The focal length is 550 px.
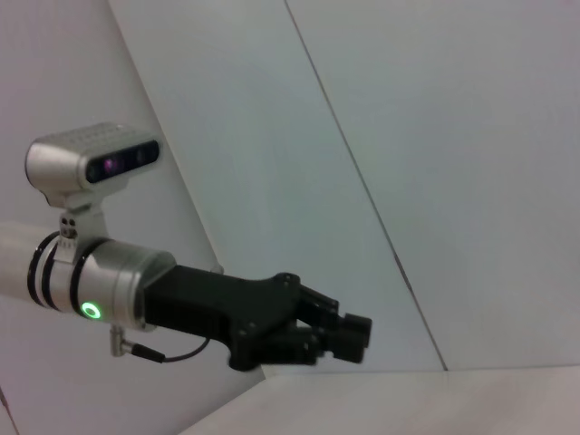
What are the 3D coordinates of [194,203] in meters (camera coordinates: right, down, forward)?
(-0.193, -0.030, 1.045)

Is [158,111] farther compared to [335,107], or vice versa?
[158,111]

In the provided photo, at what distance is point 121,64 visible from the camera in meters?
1.01

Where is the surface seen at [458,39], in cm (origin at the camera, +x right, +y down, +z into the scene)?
(16.7, -18.5, 57.0)

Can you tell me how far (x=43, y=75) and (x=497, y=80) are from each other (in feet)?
2.37

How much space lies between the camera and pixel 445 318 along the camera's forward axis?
2.243ft

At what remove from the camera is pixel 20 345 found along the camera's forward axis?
80.0 centimetres

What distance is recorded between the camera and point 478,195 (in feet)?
1.98

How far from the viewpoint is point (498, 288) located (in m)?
0.62

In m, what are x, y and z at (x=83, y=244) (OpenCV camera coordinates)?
(-0.157, 0.019, 0.408)

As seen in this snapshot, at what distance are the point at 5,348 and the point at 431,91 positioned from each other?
674 millimetres

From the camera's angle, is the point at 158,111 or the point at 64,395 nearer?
the point at 64,395

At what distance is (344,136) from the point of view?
2.371 ft

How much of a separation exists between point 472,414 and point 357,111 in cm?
37.4

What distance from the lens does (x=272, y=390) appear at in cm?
91.6

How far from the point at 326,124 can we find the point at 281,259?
25.8cm

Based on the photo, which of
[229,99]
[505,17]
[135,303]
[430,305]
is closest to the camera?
[135,303]

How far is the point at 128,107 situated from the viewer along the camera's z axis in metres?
1.00

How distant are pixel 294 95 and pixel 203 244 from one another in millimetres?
385

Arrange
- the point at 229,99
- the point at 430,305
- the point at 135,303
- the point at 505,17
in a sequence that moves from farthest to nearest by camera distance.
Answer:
the point at 229,99
the point at 430,305
the point at 505,17
the point at 135,303

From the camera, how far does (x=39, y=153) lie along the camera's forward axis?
0.38 metres

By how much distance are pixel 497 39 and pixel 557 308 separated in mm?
280
